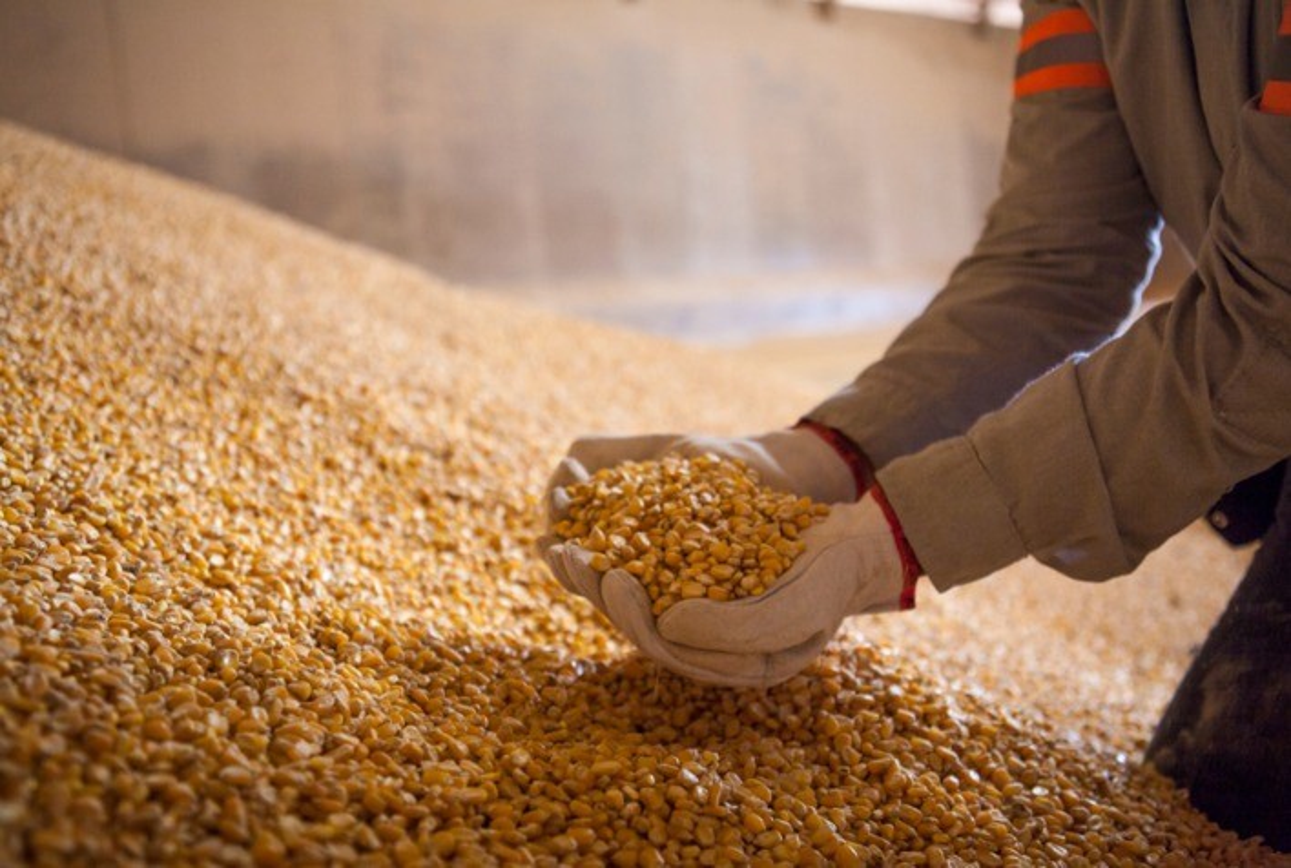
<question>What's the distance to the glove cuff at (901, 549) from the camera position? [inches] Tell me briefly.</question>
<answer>The glove cuff at (901, 549) sits about 32.6 in away.</answer>
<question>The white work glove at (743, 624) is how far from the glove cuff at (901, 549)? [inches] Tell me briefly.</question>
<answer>That's roughly 4.5 in.</answer>
